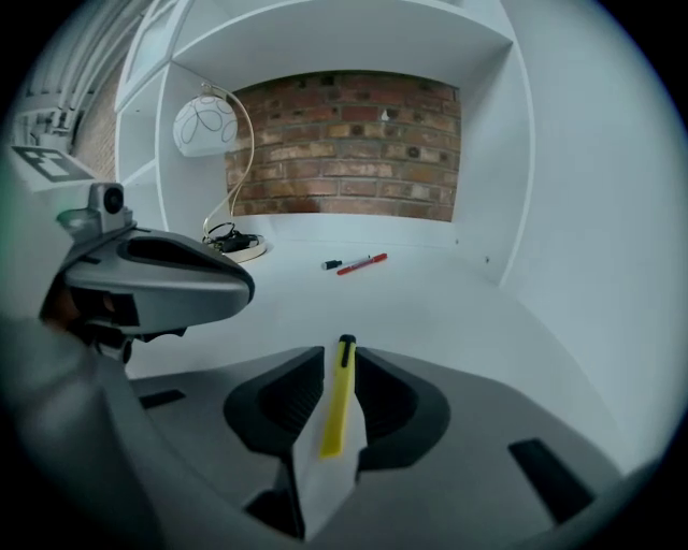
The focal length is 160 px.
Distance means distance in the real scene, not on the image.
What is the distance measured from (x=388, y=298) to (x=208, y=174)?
533mm

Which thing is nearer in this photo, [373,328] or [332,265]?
[373,328]

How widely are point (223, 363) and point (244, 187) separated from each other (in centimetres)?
57.8

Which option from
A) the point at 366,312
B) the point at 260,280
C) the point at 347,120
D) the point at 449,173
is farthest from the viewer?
the point at 449,173

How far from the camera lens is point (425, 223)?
0.423 m

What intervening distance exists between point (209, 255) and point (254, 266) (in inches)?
9.20

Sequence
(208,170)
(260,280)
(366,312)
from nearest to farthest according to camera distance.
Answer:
(366,312)
(260,280)
(208,170)

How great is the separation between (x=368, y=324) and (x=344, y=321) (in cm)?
2.7

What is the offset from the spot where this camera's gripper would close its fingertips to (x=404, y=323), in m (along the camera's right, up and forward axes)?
(0.080, -0.010, 0.070)

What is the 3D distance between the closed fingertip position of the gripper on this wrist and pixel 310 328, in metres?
0.071

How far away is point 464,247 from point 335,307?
15.08 inches

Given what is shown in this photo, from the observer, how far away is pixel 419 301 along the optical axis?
21.5 centimetres

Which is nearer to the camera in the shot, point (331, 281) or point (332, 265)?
point (331, 281)

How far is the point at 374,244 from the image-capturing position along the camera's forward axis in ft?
1.462

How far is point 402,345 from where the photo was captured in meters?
0.150

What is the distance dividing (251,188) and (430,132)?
2.011 ft

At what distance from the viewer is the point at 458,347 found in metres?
0.141

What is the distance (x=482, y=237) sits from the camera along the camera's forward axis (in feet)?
0.985

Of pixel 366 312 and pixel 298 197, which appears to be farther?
pixel 298 197

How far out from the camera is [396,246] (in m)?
0.433

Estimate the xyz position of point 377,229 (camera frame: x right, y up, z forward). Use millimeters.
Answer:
(101, 113, 443)

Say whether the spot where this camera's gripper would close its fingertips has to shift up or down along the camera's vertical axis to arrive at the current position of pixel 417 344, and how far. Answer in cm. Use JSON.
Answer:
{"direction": "down", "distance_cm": 2.4}

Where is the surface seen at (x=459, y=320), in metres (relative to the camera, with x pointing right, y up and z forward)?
(0.151, -0.066, 0.177)

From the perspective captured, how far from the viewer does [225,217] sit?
430 millimetres

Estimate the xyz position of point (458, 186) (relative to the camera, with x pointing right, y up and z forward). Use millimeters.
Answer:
(331, 236, 372)

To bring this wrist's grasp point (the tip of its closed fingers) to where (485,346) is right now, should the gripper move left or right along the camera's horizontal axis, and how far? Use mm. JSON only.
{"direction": "right", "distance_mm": 168}

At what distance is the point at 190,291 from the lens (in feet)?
0.200
